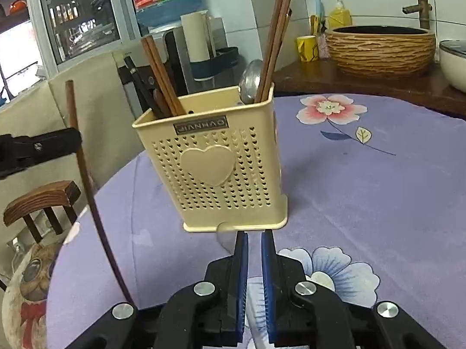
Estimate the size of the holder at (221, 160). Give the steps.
Physical size ≈ 16.2 cm
Opposite edges: (201, 92), (217, 227)
Apparent size = √((217 - 201)² + (227 - 92)²) = 136 px
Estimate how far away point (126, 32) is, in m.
0.948
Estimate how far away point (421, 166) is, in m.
0.336
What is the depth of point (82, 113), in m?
0.869
